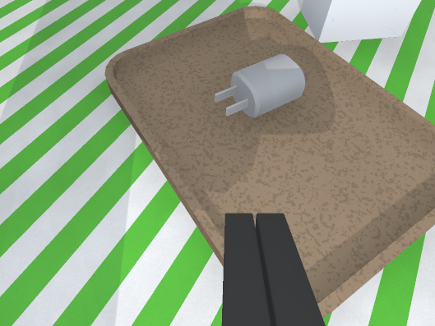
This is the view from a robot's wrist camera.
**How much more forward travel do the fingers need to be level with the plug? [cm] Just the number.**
10.4

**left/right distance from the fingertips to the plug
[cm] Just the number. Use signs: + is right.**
1.7

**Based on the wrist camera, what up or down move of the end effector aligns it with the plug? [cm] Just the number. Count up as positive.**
1.2

